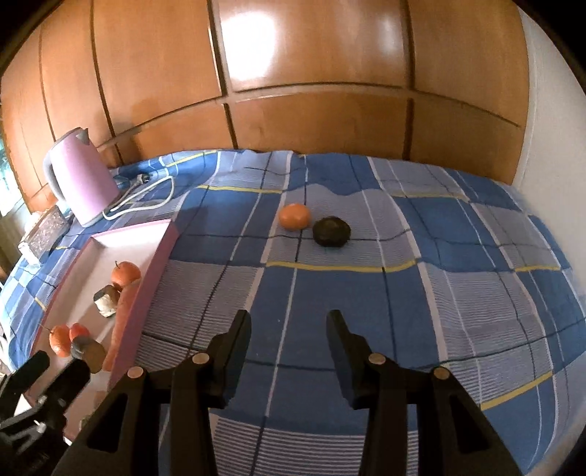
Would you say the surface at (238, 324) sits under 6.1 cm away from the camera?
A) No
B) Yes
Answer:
A
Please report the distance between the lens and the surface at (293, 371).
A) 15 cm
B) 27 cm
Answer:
A
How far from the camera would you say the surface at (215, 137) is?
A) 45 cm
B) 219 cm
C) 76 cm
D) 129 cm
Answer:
A
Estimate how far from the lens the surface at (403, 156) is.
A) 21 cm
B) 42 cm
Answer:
B
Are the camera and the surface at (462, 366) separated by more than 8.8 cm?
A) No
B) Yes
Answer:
B
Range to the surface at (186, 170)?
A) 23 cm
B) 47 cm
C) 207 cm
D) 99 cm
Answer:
B
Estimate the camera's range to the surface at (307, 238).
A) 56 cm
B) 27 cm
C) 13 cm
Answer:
B
